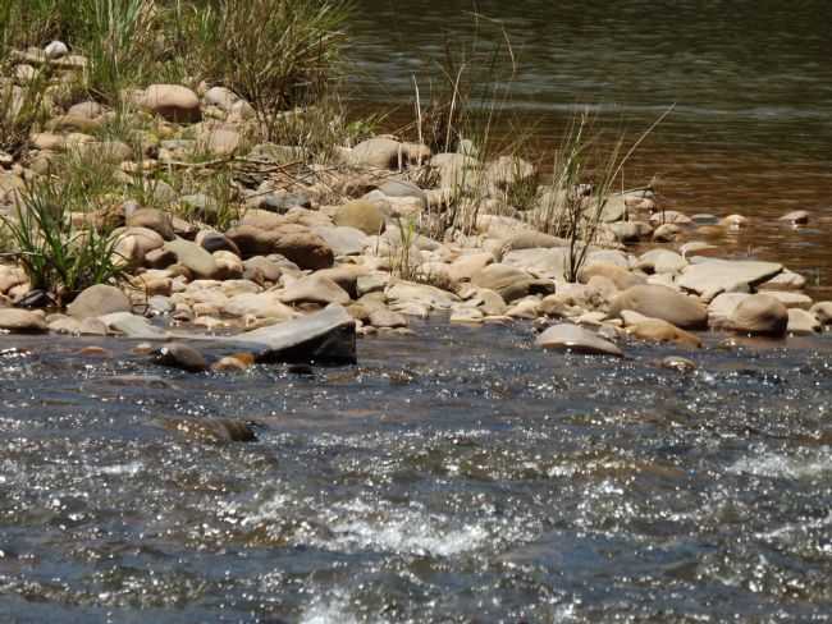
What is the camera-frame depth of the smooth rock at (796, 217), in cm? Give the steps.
Edge pixels: (778, 218), (809, 217)
Physical span across the view ≈ 21.2 cm
Span in pixels = √((809 - 778)² + (218 - 217)²) = 31 px
Focal length ≈ 2990 px
Depth = focal length · physical span / span in pixels = 2990 · 21.2 / 31 = 2044.8 cm
